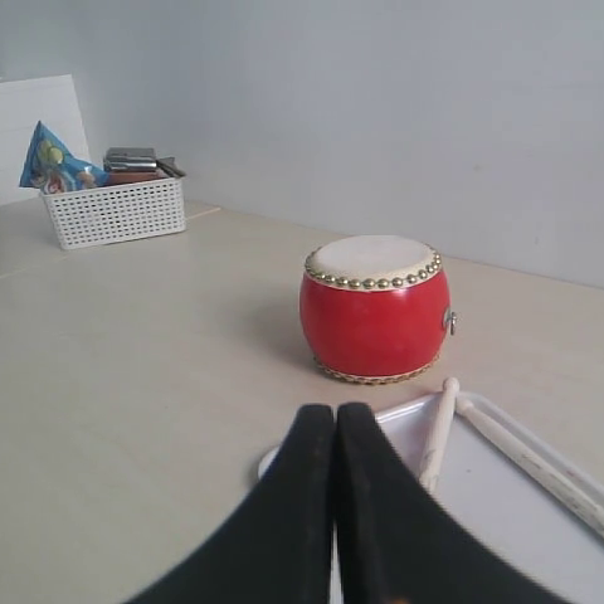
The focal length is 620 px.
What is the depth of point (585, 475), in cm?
42.4
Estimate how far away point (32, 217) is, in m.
1.225
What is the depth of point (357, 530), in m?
0.077
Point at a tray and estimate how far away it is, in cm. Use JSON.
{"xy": [491, 497], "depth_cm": 41.2}
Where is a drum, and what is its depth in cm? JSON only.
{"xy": [376, 317], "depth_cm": 51.7}
